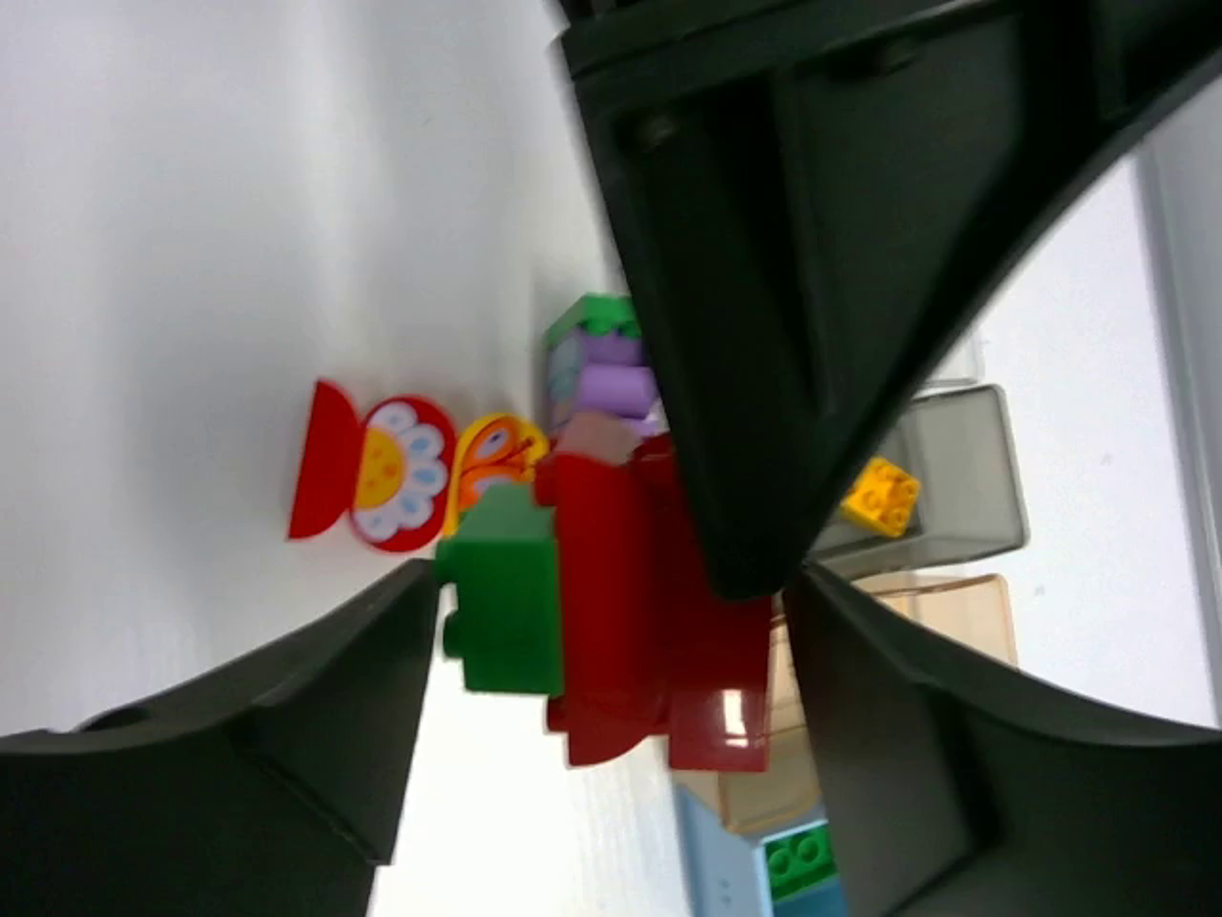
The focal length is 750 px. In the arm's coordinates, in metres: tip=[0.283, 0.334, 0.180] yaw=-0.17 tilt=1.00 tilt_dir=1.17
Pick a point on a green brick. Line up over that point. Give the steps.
Green brick: at (499, 558)
Where the gripper would land: (610, 576)
Error right in the picture ≈ -0.024 m
Error up in the picture ≈ 0.004 m
Picture right, in the arm's axes = (cos(yaw), sin(yaw)) = (cos(-0.17), sin(-0.17)) = (0.986, -0.169)
Picture up, in the arm's axes = (-sin(yaw), cos(yaw)) = (0.169, 0.986)
Move = error right × picture right + error up × picture up = -0.024 × (0.986, -0.169) + 0.004 × (0.169, 0.986) = (-0.023, 0.008) m
New position = tip + move = (0.283, 0.334) + (-0.023, 0.008) = (0.260, 0.342) m
Length of the move = √((-0.023)² + 0.008²) = 0.024 m
Already lined up (within 0.02 m)? 0.024 ≥ 0.02, so no
